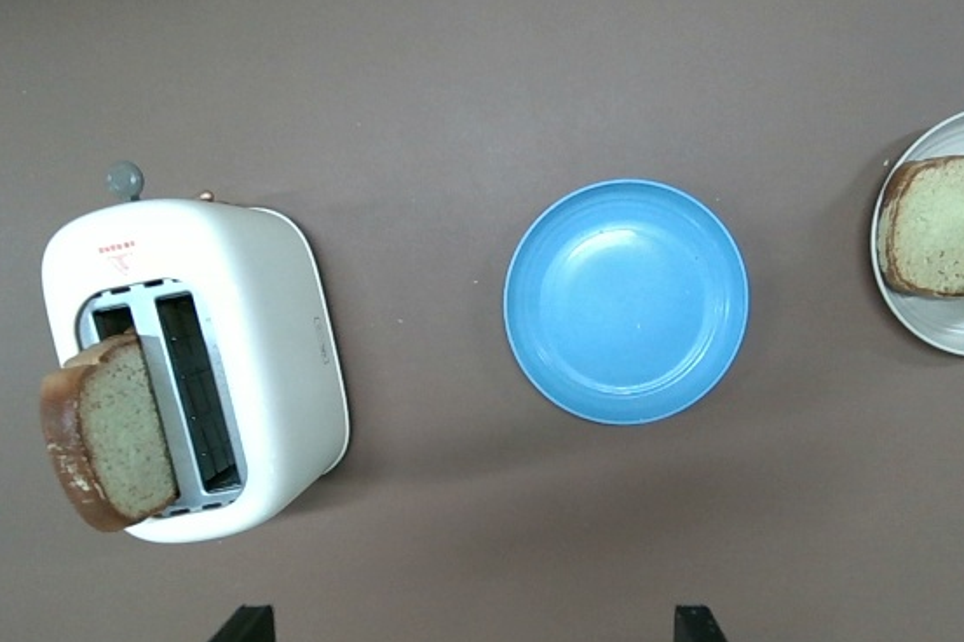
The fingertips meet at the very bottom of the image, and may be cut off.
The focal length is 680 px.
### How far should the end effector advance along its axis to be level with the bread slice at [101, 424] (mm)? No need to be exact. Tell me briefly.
Roughly 216 millimeters.

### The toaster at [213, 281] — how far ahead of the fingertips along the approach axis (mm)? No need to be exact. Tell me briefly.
262 millimeters or so.

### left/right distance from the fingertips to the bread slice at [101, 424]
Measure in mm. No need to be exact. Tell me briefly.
226 millimeters left or so.

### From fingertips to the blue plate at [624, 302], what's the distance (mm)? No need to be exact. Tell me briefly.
My estimate: 430 millimeters.

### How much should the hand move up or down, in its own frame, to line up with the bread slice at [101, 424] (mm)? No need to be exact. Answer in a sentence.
You need 9 millimeters up.

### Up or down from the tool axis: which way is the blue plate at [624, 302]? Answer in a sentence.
It's up.

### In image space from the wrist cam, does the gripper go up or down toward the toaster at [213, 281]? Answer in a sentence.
Move the hand up.

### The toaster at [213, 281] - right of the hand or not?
no

